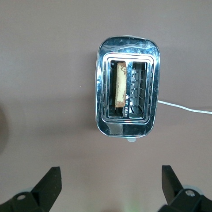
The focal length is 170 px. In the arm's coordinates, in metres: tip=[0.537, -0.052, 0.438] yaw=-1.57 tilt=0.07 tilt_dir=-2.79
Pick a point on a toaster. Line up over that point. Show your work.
Toaster: pixel (128, 128)
Going straight down, the gripper lands at: (114, 109)
Offset right in the picture ≈ 0.034 m
Offset up in the picture ≈ -0.044 m
Picture right, in the arm's axes = (cos(yaw), sin(yaw)) = (cos(-1.57), sin(-1.57)) = (0.001, -1.000)
Picture up, in the arm's axes = (-sin(yaw), cos(yaw)) = (1.000, 0.001)
Move = offset right × picture right + offset up × picture up = 0.034 × (0.001, -1.000) + (-0.044) × (1.000, 0.001) = (-0.044, -0.034) m
New position = tip + move = (0.537, -0.052) + (-0.044, -0.034) = (0.493, -0.086) m
Distance to move = √((-0.044)² + (-0.034)²) = 0.056 m
Lined up to begin with (within 0.02 m)? 0.056 ≥ 0.02, so no
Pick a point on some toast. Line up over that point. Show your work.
Toast: pixel (121, 90)
Going straight down, the gripper lands at: (114, 109)
Offset right in the picture ≈ 0.015 m
Offset up in the picture ≈ 0.053 m
Picture right, in the arm's axes = (cos(yaw), sin(yaw)) = (cos(-1.57), sin(-1.57)) = (0.001, -1.000)
Picture up, in the arm's axes = (-sin(yaw), cos(yaw)) = (1.000, 0.001)
Move = offset right × picture right + offset up × picture up = 0.015 × (0.001, -1.000) + 0.053 × (1.000, 0.001) = (0.053, -0.015) m
New position = tip + move = (0.537, -0.052) + (0.053, -0.015) = (0.590, -0.067) m
Distance to move = √(0.053² + (-0.015)²) = 0.055 m
Lined up to begin with (within 0.02 m)? 0.055 ≥ 0.02, so no
